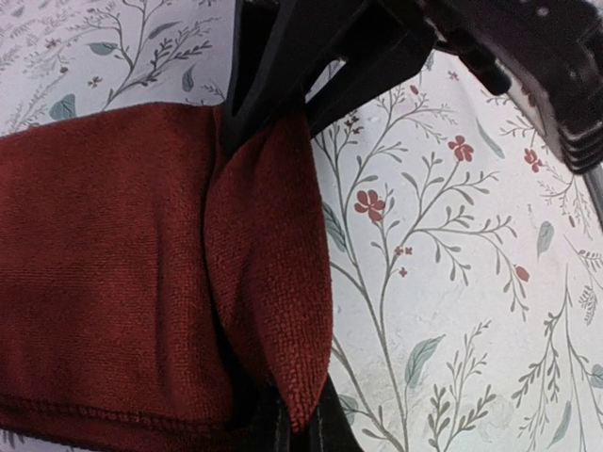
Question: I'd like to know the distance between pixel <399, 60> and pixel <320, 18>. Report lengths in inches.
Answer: 1.4

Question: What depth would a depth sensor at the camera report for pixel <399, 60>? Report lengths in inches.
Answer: 4.0

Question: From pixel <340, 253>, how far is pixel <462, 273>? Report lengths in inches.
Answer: 2.4

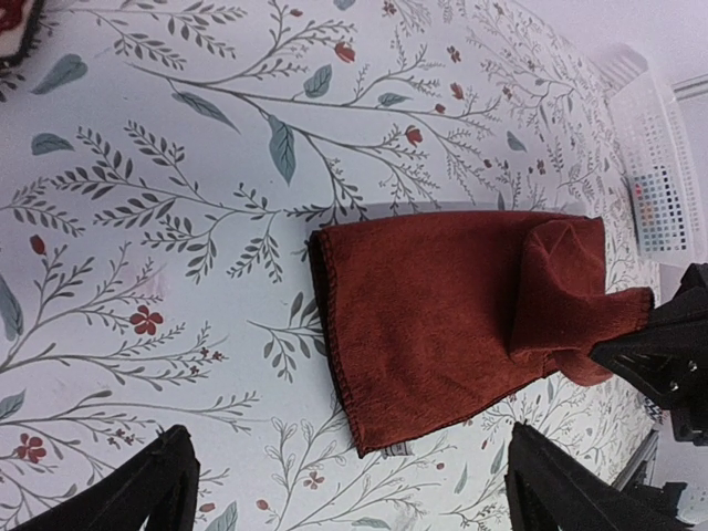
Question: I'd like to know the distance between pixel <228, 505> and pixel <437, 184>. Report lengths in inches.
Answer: 9.5

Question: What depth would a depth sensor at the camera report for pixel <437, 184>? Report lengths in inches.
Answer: 10.1

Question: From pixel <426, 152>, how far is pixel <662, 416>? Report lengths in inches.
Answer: 23.0

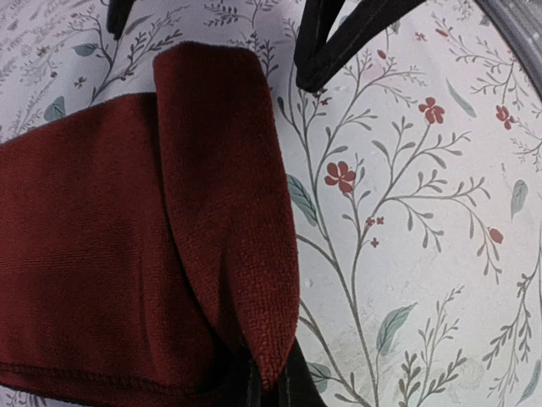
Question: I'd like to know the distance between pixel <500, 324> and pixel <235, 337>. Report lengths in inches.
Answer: 5.1

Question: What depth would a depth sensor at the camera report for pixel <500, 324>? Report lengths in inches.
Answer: 4.1

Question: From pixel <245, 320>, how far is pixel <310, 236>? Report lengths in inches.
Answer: 2.1

